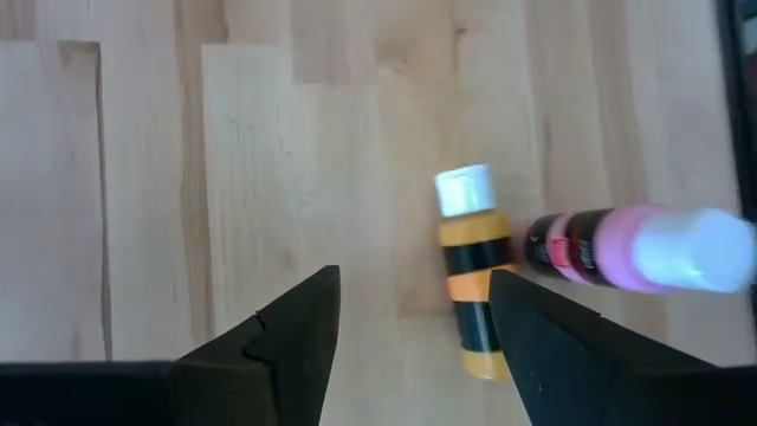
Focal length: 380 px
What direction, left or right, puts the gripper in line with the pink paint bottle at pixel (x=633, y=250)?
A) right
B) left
A
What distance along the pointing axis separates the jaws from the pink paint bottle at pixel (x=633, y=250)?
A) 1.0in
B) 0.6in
A
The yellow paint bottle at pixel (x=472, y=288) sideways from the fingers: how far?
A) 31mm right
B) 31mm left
A
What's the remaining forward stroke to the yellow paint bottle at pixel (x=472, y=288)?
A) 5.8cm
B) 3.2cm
A
